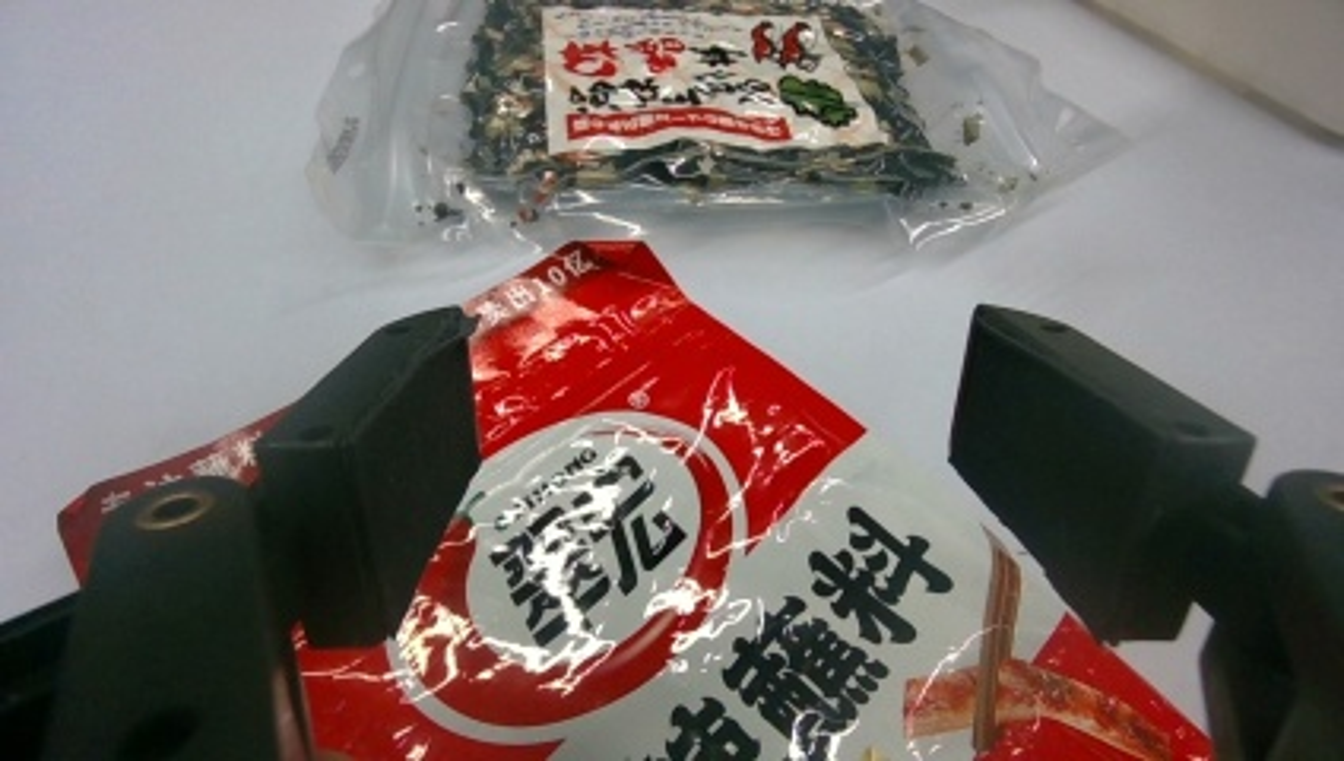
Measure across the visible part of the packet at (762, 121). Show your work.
True span ~ 27.3 cm
Endpoints: (319, 116), (1102, 125)
Apparent span = sqrt((1102 - 319)**2 + (125 - 116)**2) = 783 px
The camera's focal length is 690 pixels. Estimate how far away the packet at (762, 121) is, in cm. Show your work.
Distance = focal length * true span / apparent span = 690 * 27.3 / 783 = 24.1 cm
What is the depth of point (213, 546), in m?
0.063
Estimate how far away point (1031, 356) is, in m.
0.091
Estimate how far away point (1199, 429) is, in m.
0.074
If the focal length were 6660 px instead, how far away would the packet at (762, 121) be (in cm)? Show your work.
Distance = focal length * true span / apparent span = 6660 * 27.3 / 783 = 232.2 cm
